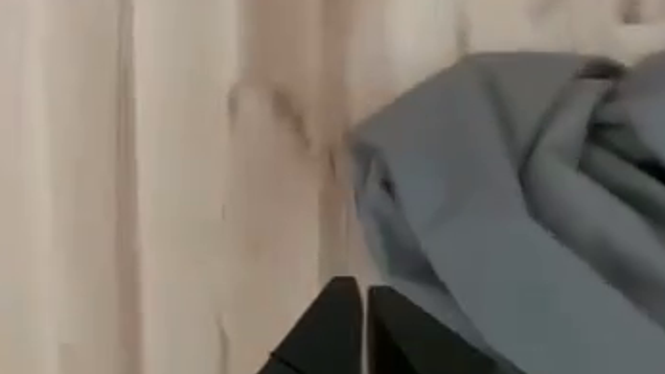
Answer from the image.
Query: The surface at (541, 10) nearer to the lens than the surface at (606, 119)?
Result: No.
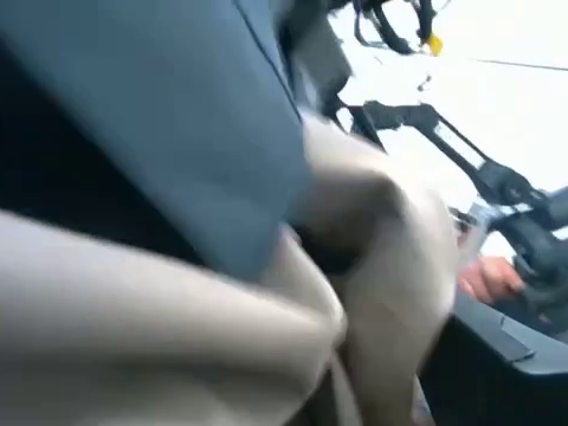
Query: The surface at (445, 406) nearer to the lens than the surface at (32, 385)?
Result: No.
